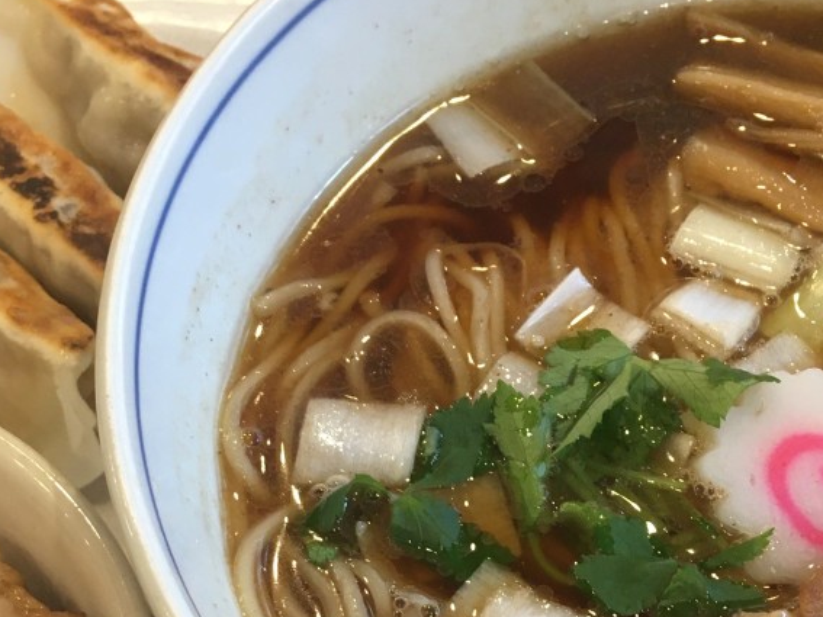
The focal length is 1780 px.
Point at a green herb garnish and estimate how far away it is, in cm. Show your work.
Location: (574, 487)
Endpoints: (302, 517), (765, 536)
Size in pixels = √((765 − 302)² + (536 − 517)²) = 463 px
Physical size ≈ 7.6 cm
Depth = focal length × physical size / size in pixels = 1780 × 7.6 / 463 = 29.2 cm
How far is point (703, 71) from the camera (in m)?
0.340
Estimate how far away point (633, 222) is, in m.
0.329
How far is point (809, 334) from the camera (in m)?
0.314
